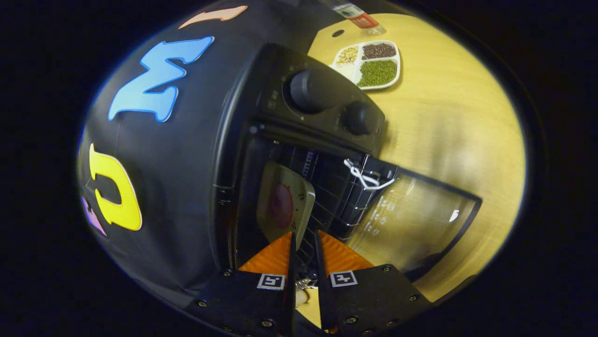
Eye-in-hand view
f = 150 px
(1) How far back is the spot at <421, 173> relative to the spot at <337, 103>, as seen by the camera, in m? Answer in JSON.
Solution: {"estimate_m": 0.029}
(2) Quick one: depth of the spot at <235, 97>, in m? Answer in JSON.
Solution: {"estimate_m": 0.071}
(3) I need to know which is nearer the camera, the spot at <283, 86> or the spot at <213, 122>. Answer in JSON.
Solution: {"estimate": "spot at <283, 86>"}
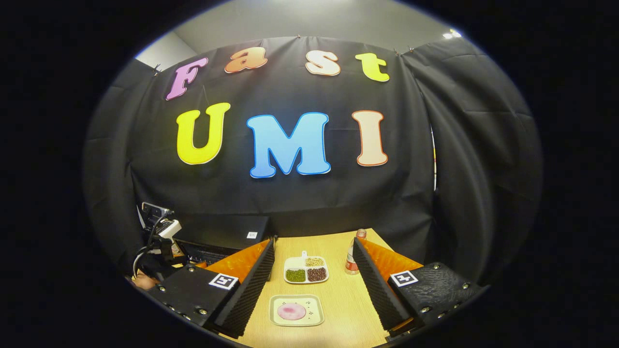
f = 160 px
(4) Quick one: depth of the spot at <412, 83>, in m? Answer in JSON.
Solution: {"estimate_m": 0.573}
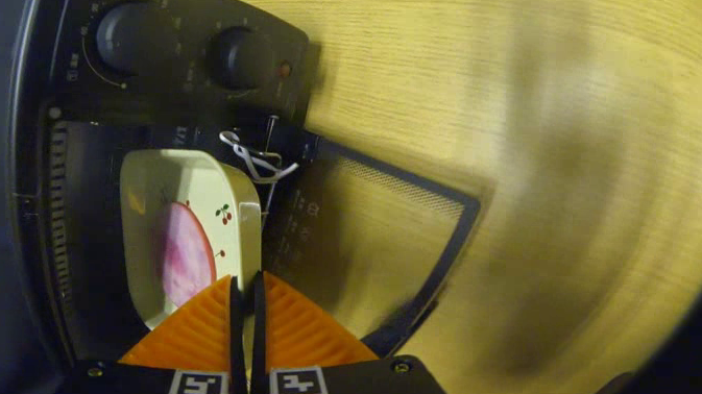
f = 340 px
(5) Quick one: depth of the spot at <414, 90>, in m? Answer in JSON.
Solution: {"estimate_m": 0.197}
